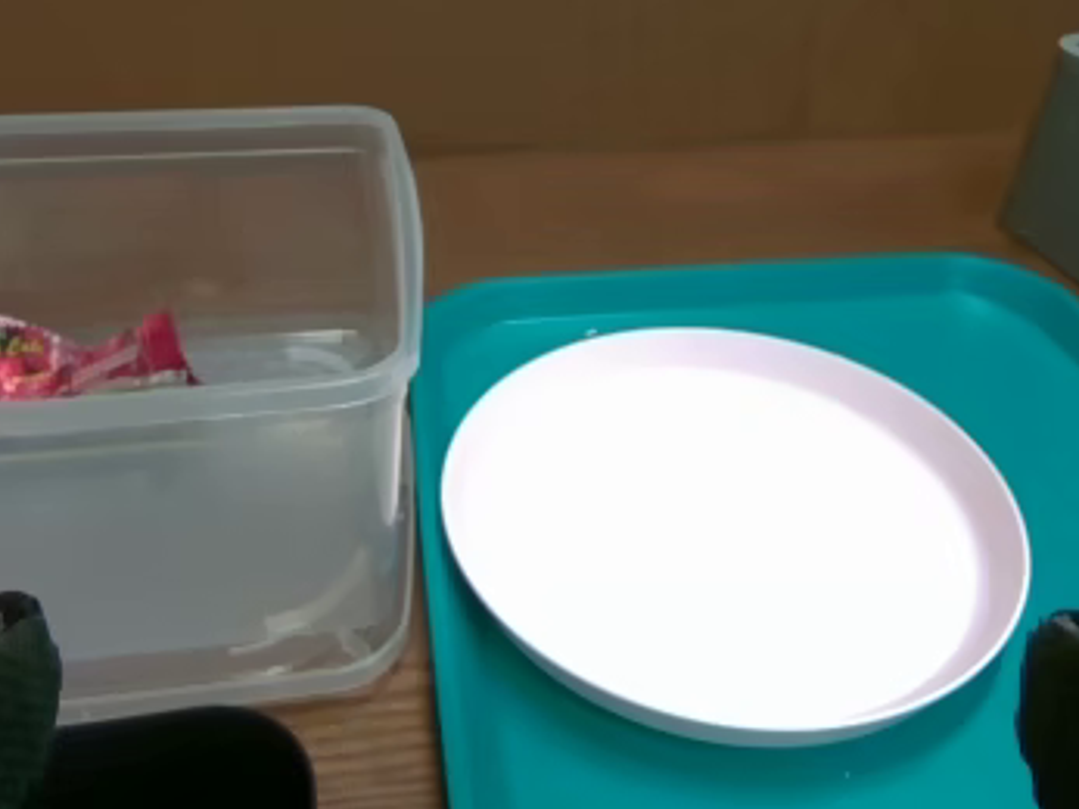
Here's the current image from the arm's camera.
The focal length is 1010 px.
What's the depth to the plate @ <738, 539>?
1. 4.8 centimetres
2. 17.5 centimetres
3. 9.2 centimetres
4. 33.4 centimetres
4.
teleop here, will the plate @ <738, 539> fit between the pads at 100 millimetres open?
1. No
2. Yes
1.
